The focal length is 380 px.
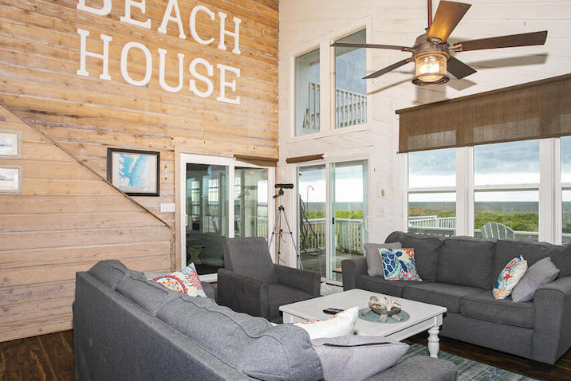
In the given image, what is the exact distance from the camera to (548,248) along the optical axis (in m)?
3.39

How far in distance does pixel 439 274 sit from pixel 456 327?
0.77m

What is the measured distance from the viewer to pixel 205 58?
19.1 ft

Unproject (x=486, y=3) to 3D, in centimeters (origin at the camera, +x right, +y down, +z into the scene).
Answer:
(224, -207, 426)

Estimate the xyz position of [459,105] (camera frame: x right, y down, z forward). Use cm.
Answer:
(204, -99, 445)

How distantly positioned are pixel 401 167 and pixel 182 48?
349cm

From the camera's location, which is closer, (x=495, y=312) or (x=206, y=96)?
(x=495, y=312)

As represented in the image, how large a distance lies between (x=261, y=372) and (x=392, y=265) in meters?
3.22

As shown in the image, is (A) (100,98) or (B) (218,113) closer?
(A) (100,98)

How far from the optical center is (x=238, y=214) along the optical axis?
6259 mm

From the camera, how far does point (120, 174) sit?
16.2 ft

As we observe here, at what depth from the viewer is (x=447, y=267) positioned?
13.0 feet

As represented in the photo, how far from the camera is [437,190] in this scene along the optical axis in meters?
4.75

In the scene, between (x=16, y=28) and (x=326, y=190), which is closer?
(x=16, y=28)

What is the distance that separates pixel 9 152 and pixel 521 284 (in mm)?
4822

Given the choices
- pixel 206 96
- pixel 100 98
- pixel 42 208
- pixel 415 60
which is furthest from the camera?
pixel 206 96

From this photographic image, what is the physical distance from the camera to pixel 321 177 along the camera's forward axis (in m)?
6.15

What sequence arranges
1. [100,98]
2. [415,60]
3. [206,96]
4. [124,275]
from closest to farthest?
[124,275], [415,60], [100,98], [206,96]

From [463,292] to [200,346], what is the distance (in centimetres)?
297

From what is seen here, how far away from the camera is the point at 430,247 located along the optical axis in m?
4.15

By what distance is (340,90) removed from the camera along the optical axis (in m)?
5.98

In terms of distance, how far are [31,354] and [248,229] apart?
3508 millimetres

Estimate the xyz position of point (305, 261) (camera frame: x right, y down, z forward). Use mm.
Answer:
(336, 1205, 6361)
